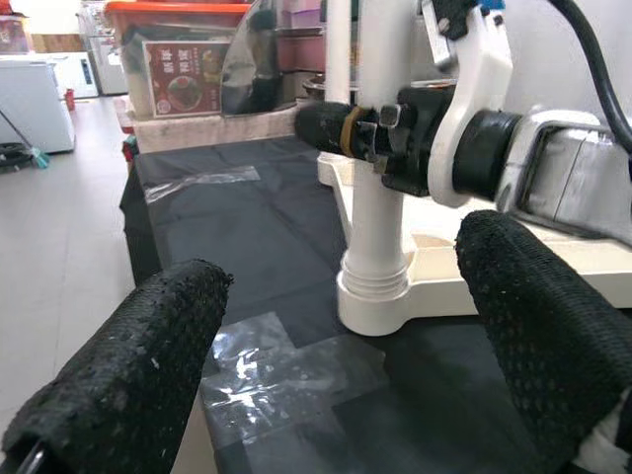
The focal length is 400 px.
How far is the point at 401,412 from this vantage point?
0.242m

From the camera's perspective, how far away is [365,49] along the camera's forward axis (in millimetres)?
221

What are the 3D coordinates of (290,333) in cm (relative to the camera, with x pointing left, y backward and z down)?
(1.8, -30.9, 7.6)

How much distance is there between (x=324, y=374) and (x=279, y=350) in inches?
1.59

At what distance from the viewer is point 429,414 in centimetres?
24.0

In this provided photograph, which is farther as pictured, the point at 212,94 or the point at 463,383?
the point at 212,94

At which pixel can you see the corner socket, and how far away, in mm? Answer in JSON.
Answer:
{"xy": [373, 292], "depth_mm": 287}

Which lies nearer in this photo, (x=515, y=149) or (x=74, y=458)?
(x=74, y=458)

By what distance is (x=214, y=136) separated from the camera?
1.147m

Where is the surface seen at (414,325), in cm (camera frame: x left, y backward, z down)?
(-7.8, -31.3, 7.1)

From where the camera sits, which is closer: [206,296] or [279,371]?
[206,296]

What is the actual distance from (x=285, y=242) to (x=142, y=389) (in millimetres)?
378

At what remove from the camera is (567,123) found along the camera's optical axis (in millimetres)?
160

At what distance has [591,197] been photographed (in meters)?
0.158

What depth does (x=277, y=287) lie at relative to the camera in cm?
36.4

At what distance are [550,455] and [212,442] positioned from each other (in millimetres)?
208

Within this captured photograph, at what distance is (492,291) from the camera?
0.271ft

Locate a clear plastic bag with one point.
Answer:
(285, 369)

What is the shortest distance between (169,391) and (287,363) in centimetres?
22.1
